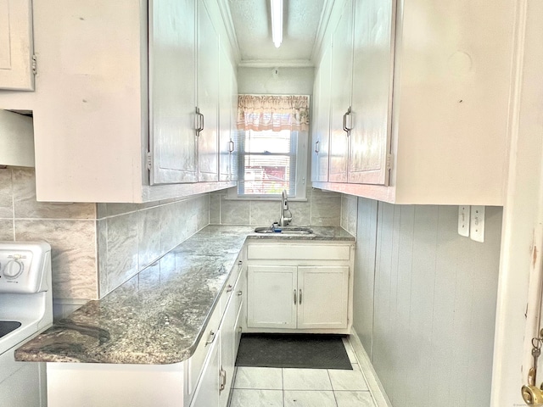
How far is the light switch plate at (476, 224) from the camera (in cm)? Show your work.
Opposite edges: (477, 205), (477, 241)
Real size: about 11.8 cm
Size in the image = 241 - 205 = 36 px
Focal length: about 310 px
Depth = focal length * real size / size in the image = 310 * 11.8 / 36 = 101.6 cm
